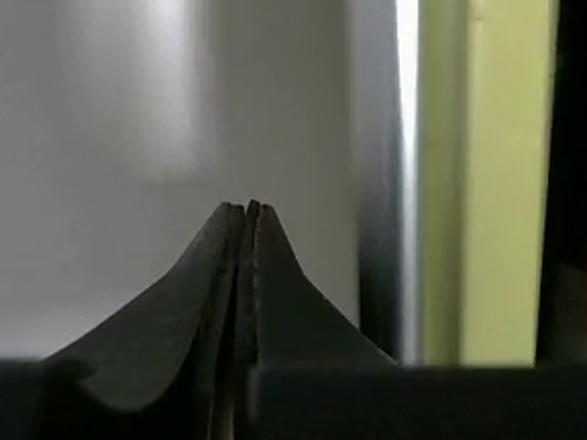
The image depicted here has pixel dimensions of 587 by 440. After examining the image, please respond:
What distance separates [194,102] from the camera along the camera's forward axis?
0.535 feet

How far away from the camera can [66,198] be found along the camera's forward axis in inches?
6.49

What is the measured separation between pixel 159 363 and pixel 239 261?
3.7 centimetres

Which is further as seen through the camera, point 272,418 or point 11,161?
point 11,161

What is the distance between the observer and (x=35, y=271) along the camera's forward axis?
0.170 m

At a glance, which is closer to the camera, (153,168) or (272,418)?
(272,418)

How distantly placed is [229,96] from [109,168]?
29 mm

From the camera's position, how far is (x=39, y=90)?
0.154 meters

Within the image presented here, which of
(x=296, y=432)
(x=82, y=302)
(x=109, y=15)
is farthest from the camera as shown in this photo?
(x=82, y=302)

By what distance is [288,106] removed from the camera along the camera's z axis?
0.553ft

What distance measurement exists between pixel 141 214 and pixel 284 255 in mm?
64

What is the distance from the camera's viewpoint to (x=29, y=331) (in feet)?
0.575

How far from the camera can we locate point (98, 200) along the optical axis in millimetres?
167

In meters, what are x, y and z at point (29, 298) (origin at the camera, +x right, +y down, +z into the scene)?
(-0.056, 0.016, 0.172)

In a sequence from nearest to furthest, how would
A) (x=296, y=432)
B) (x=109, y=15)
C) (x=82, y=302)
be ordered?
(x=296, y=432), (x=109, y=15), (x=82, y=302)

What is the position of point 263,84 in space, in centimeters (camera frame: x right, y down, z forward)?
(-0.6, -2.8, 16.5)

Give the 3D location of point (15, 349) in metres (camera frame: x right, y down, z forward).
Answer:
(-0.061, 0.028, 0.176)

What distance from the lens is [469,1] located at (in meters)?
0.092

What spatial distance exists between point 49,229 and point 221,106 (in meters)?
0.044

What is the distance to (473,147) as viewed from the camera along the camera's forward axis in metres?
0.099

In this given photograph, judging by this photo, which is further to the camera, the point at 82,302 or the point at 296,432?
the point at 82,302

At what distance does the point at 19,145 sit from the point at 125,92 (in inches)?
0.93
